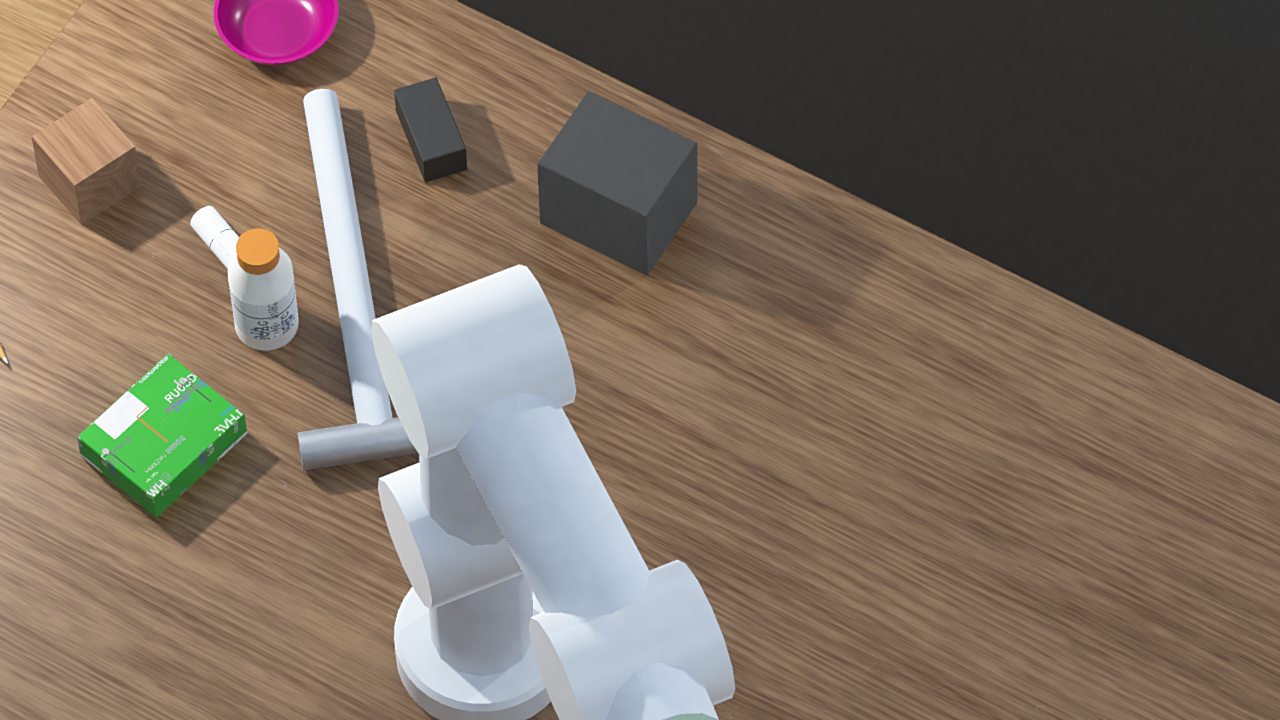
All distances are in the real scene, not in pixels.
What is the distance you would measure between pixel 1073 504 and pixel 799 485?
0.19 m

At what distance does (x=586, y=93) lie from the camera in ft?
13.59

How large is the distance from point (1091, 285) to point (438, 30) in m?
0.81

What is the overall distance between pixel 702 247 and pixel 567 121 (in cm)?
13.7

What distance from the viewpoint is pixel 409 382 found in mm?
3581

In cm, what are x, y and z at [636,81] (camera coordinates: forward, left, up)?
(500.0, 0.3, 23.9)

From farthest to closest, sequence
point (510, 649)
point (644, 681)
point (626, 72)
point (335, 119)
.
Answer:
1. point (626, 72)
2. point (335, 119)
3. point (510, 649)
4. point (644, 681)

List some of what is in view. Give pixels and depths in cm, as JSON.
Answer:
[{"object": "hammer", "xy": [351, 303], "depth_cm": 412.0}, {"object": "box", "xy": [430, 129], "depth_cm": 418.9}]

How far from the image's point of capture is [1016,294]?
13.612 ft

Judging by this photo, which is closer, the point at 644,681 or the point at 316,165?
the point at 644,681

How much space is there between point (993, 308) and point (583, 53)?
0.95 metres

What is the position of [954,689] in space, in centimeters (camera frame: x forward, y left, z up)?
(398.8, -21.5, -22.6)

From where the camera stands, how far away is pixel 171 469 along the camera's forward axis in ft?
13.29

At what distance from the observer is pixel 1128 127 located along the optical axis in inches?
182.46

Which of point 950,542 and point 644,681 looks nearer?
point 644,681

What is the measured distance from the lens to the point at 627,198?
4.10 meters

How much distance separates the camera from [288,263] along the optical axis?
4.08 m

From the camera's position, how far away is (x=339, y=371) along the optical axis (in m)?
4.12
